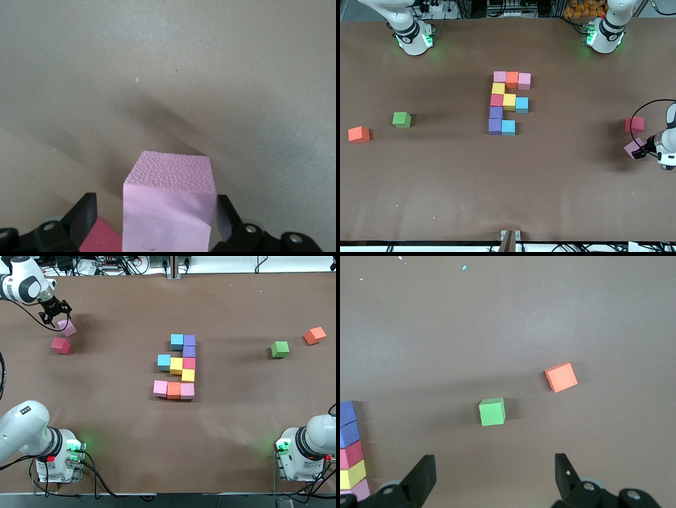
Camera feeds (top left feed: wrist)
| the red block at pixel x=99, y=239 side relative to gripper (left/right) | left |
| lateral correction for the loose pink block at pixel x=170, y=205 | right |
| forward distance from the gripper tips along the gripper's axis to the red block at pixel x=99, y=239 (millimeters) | 25 |
